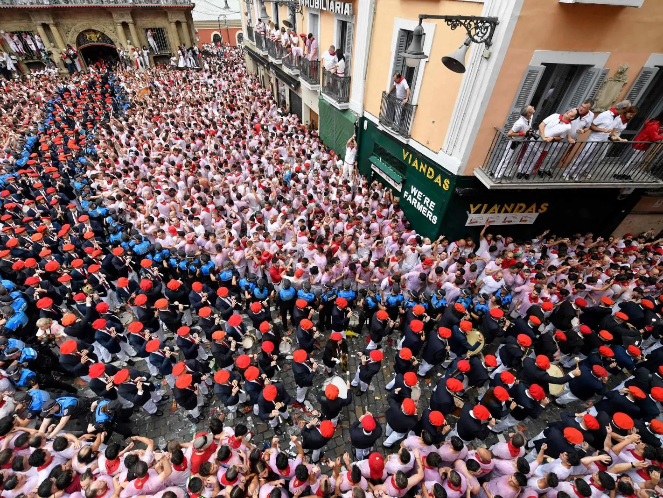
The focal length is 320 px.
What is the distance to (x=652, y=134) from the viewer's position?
7858 mm

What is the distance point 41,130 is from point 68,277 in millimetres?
13015

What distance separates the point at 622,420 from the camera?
4.89m

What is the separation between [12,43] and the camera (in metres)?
26.1

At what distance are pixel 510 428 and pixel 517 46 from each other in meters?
7.83

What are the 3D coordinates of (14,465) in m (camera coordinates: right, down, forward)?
(-4.23, 2.88, 4.22)

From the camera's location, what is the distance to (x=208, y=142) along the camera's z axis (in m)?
13.6

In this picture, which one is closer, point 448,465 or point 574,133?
point 448,465

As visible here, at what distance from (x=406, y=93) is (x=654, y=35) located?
546 cm

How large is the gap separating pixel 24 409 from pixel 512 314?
399 inches

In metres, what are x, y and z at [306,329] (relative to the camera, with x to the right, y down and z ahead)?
(-0.48, 1.54, 6.12)

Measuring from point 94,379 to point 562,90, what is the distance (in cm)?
1175

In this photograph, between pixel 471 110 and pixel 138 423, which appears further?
pixel 471 110

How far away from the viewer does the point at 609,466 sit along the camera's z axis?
4776 mm

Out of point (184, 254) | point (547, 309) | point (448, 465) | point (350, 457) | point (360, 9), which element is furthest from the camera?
point (360, 9)

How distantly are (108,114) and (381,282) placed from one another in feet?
63.3

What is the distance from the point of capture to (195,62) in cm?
3133

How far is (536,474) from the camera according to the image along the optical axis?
481 cm

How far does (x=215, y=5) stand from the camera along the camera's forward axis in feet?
162

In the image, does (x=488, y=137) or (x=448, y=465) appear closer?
(x=448, y=465)

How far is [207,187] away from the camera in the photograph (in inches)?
432

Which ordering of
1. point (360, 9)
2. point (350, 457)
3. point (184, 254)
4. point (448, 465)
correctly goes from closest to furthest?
1. point (448, 465)
2. point (350, 457)
3. point (184, 254)
4. point (360, 9)

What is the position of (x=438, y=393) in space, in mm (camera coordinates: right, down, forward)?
(1839, 2478, 5475)
